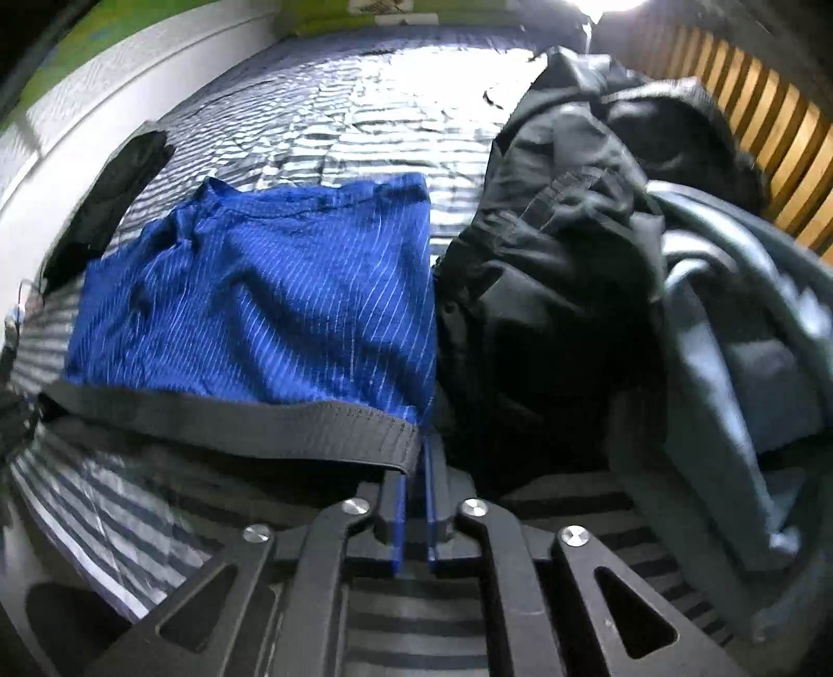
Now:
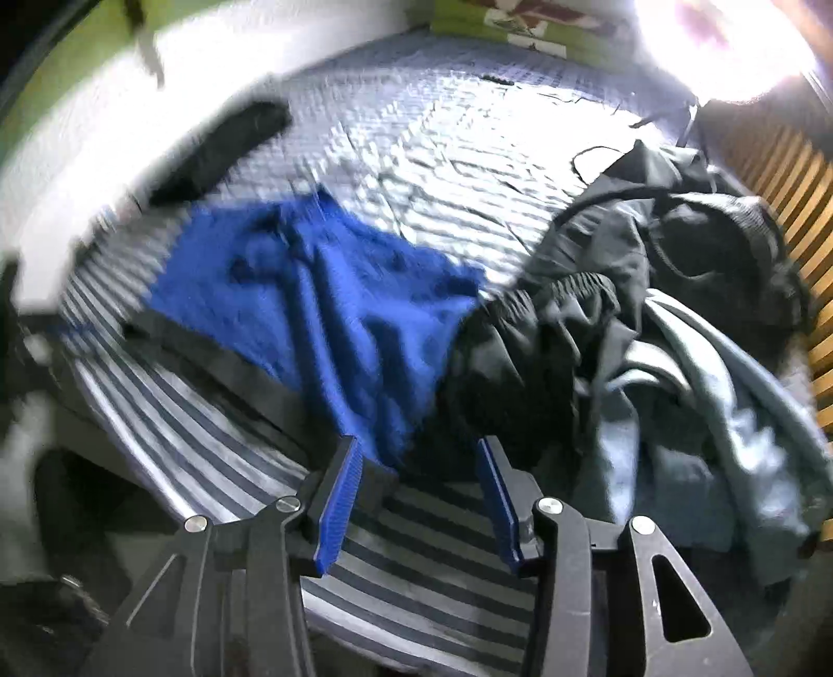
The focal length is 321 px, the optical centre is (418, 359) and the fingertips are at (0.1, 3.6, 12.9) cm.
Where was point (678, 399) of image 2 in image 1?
[722, 283]
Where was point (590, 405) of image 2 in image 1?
[666, 313]
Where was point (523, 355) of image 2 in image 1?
[558, 276]
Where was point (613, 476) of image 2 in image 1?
[718, 396]
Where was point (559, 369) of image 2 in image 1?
[615, 274]
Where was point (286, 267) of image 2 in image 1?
[195, 271]
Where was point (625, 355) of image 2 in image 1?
[661, 249]
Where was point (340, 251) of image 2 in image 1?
[253, 226]
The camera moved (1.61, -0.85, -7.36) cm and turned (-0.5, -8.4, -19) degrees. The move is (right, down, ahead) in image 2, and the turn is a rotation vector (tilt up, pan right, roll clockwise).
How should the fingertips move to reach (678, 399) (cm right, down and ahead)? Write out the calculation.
Same point in image 1: (722, 283)
Lens distortion: too large to triangulate
Depth by eye ≈ 15.1 cm
Right of the camera ≈ 16.3 cm
Down from the camera ≈ 2.5 cm
Offset = (right, down, depth) - fingertips = (16.3, 2.5, 15.1) - (0.1, 3.6, 12.9) = (16.2, -1.1, 2.2) cm
Between the fingers? no
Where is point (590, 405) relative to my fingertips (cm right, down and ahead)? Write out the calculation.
Same point in image 1: (666, 313)
Lens distortion: too large to triangulate
Depth by eye ≈ 14.9 cm
Right of the camera ≈ 8.9 cm
Down from the camera ≈ 2.4 cm
Offset = (right, down, depth) - fingertips = (8.9, 2.4, 14.9) - (0.1, 3.6, 12.9) = (8.8, -1.2, 2.0) cm
Between the fingers? no
